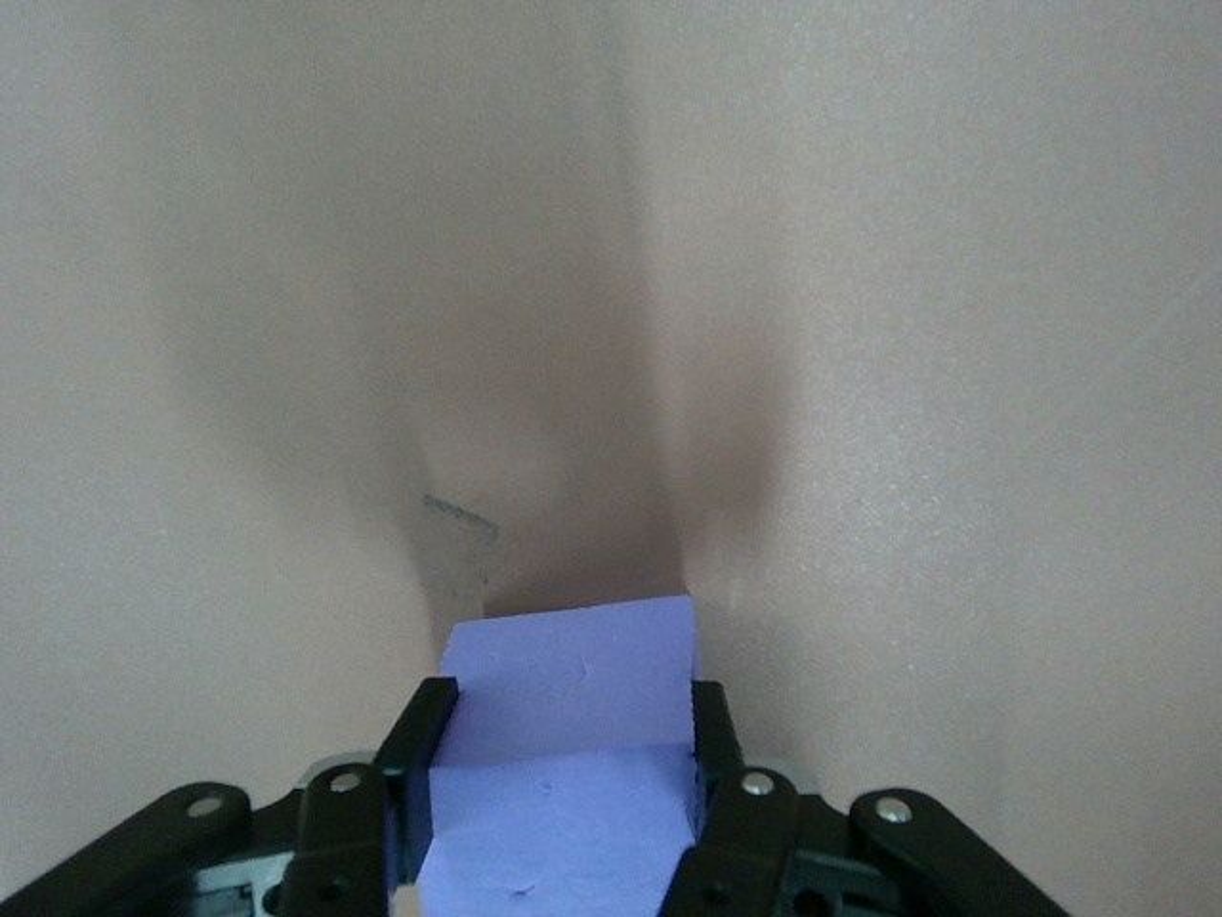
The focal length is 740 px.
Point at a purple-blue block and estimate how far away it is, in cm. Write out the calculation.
Position in the image: (562, 765)
Edges: (436, 756), (692, 756)
Span in the image = 692 - 436 = 256 px
Real span: about 4.7 cm
Distance from the camera = focal length * real span / span in the image = 740 * 4.7 / 256 = 13.6 cm
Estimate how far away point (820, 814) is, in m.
0.116
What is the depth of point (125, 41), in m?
0.158
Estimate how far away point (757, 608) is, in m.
0.180
